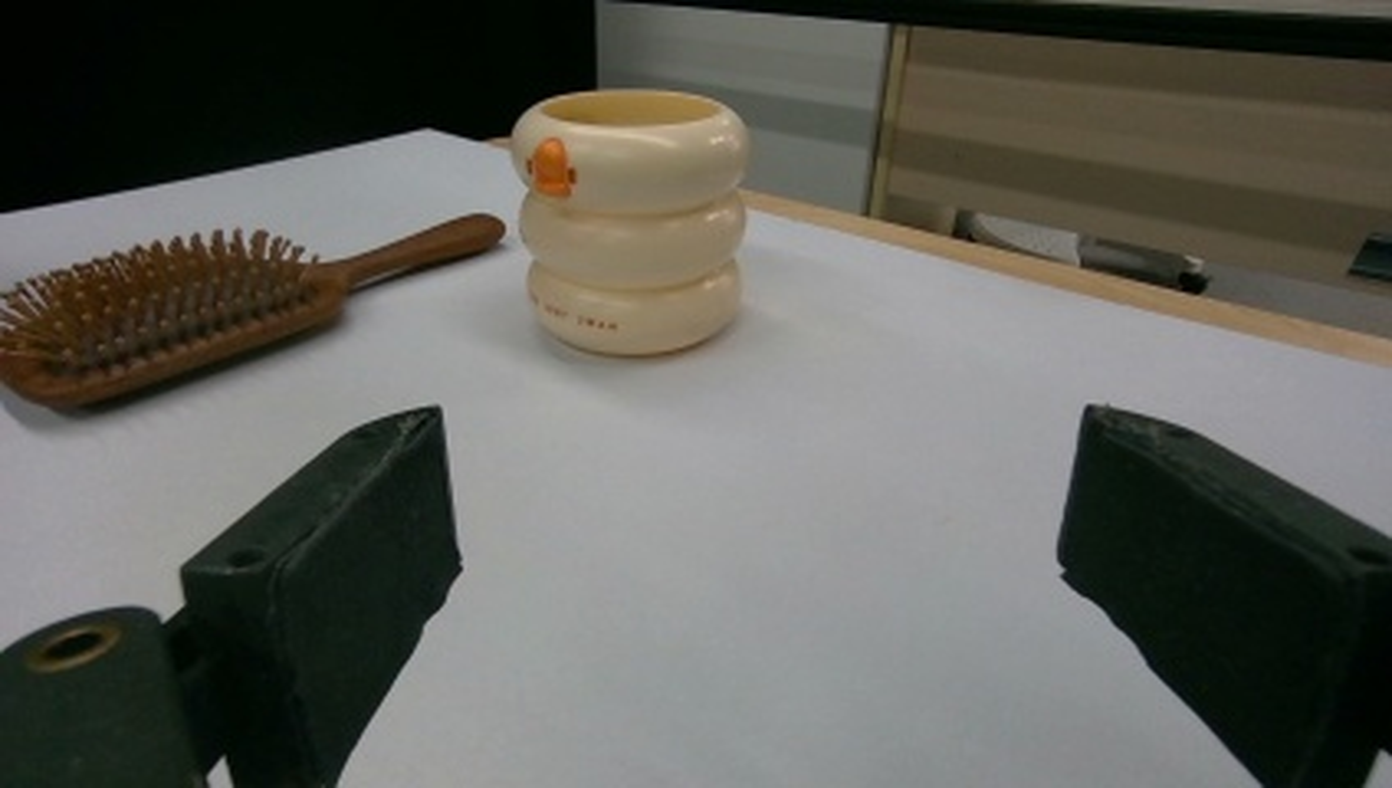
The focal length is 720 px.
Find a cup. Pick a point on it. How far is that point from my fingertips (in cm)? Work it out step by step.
Where the fingertips would meet: at (750, 434), depth ≈ 11.2 cm
Cup: at (631, 155), depth ≈ 27.3 cm
Ahead = object depth − fingertip depth = 27.3 − 11.2 = 16.1 cm
Right of the fingertips ≈ -3.3 cm
Down from the fingertips ≈ -9.7 cm
Straight-line distance = √(ahead² + right² + down²) = √(16.1² + (-3.3)² + (-9.7)²) = 19.1 cm
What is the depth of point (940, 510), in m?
0.241
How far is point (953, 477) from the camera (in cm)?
25.5
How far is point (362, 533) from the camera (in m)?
0.072
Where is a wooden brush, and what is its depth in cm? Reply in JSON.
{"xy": [119, 320], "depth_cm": 28.5}
